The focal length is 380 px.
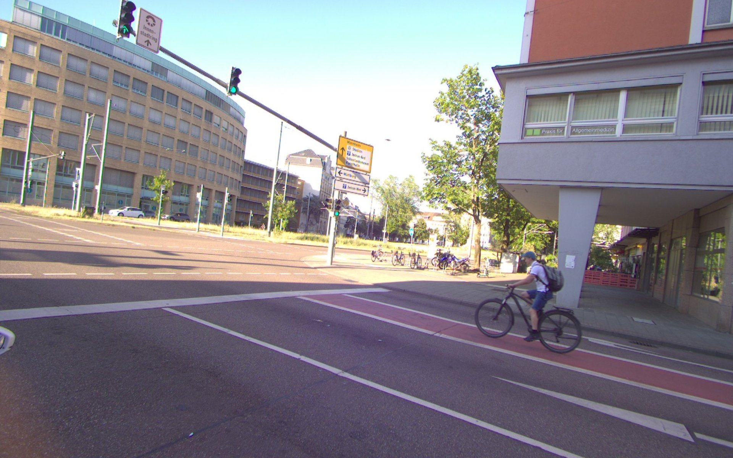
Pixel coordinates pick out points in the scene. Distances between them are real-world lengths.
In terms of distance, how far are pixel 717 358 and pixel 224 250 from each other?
1763 centimetres

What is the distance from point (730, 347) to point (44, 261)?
54.1ft

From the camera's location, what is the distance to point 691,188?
1132 centimetres

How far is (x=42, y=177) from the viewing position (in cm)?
5192

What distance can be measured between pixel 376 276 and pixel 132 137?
197 ft

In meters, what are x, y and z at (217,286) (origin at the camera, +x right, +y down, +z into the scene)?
(-3.41, 1.03, 8.50)

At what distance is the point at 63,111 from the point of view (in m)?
52.4

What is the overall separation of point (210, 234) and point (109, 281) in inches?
874

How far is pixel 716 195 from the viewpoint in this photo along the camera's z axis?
1174 cm

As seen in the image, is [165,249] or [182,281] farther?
[165,249]

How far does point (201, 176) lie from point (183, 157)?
18.5 feet

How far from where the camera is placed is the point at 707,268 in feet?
42.4

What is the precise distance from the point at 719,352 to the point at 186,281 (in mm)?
12376

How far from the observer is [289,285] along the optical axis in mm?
10281

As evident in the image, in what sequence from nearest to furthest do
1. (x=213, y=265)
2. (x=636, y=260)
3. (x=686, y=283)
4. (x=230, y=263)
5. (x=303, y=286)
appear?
1. (x=303, y=286)
2. (x=213, y=265)
3. (x=230, y=263)
4. (x=686, y=283)
5. (x=636, y=260)

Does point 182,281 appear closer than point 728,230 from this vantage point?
Yes

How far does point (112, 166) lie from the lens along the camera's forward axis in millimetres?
57393

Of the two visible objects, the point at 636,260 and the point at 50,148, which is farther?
the point at 50,148

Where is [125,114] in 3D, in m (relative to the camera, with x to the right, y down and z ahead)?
(-37.47, -18.53, 58.09)

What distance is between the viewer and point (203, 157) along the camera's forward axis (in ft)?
238

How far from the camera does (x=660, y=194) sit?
41.2 ft

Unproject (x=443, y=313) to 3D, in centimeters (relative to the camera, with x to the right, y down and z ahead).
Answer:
(191, 181, 958)

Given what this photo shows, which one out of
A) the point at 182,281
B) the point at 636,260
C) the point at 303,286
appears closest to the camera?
the point at 182,281
